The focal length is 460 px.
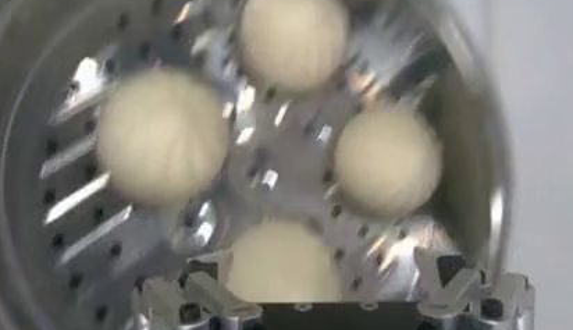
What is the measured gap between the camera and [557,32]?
1.651ft

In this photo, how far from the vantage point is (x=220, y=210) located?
11.45 inches

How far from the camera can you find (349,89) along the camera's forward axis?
13.19 inches

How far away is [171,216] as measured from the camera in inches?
10.99

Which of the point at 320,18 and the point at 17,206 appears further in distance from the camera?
the point at 320,18

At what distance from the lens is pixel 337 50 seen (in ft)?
1.017

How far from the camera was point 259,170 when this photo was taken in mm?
305

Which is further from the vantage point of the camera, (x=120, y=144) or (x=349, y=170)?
(x=349, y=170)

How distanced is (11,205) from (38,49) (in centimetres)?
8.6

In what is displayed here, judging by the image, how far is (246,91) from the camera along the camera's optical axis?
314 mm

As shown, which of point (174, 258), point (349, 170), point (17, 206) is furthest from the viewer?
point (349, 170)

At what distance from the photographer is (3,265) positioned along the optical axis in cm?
22.6

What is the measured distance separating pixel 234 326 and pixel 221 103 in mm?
166

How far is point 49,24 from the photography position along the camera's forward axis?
0.838 feet

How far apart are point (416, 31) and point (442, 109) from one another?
57 mm

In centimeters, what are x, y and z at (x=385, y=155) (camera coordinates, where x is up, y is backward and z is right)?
(0.6, -29.8, 6.5)

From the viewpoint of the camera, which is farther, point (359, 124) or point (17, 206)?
point (359, 124)

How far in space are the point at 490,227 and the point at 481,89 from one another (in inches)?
3.58

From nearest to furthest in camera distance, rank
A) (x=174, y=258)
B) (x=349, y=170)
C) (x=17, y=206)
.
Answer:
(x=17, y=206) → (x=174, y=258) → (x=349, y=170)

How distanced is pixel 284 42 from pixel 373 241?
147mm

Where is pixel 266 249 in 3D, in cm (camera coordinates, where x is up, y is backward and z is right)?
(-5.0, -27.5, -1.2)

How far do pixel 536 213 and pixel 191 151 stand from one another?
1.360ft

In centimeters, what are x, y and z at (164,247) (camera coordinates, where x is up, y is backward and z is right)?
(-4.8, -27.4, -7.1)
